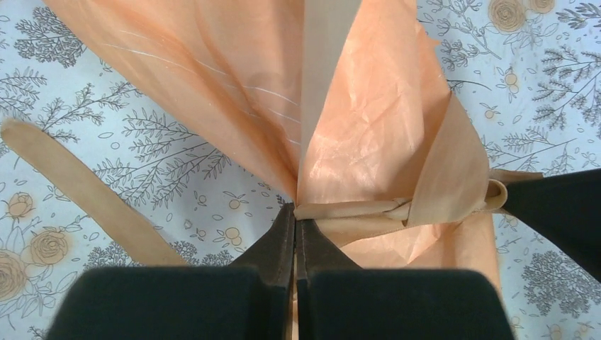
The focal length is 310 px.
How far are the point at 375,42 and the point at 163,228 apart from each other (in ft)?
0.686

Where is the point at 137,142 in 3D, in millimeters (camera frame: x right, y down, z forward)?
(-134, -25, 247)

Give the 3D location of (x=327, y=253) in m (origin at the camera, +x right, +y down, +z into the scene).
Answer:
(0.007, 0.023, 0.089)

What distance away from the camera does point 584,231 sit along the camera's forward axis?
118 millimetres

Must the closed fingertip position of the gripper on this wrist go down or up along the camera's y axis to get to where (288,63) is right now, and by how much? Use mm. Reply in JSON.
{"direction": "up", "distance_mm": 76}

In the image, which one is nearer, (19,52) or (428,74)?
(428,74)

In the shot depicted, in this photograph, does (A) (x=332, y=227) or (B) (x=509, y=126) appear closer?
(A) (x=332, y=227)

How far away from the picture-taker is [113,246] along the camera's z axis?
0.791ft

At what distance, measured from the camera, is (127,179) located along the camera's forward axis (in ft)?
0.803

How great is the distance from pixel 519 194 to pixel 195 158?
0.221m

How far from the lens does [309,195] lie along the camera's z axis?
147 mm

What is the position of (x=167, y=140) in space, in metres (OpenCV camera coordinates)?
(-0.111, -0.027, 0.250)

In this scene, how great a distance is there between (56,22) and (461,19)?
354mm

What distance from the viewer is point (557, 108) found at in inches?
11.60

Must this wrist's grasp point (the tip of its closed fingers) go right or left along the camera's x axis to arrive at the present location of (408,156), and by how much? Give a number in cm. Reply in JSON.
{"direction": "right", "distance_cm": 5.5}

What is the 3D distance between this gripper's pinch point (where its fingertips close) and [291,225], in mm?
34

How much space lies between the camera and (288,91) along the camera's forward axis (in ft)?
0.525

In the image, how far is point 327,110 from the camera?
14.8 cm

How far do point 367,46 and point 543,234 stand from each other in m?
0.115

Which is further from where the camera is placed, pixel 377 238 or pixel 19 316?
pixel 19 316

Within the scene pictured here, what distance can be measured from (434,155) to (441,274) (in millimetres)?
119

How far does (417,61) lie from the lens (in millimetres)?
154

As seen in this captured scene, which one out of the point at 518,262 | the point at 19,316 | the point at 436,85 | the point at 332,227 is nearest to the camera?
the point at 332,227

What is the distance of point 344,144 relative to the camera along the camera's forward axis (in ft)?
0.487

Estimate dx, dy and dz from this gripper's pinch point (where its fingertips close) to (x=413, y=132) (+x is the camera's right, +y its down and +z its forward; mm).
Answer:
(57, -39, 1)

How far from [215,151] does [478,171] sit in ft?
0.628

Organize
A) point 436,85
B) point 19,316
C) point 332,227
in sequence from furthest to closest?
1. point 19,316
2. point 436,85
3. point 332,227
